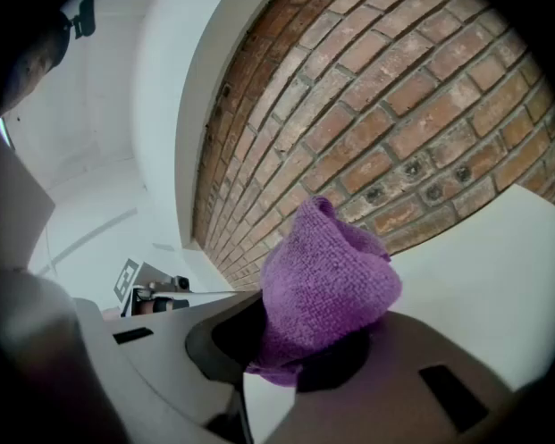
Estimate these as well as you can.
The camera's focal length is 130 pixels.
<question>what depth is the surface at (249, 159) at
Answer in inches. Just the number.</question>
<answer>15.8</answer>
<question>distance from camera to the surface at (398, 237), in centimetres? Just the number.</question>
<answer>24.5</answer>
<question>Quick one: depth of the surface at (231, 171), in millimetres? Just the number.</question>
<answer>477</answer>
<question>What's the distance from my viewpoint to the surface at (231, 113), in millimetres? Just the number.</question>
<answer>355</answer>
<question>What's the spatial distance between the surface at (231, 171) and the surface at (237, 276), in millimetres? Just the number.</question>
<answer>766</answer>
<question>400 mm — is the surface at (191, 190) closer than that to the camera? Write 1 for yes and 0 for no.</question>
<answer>0</answer>
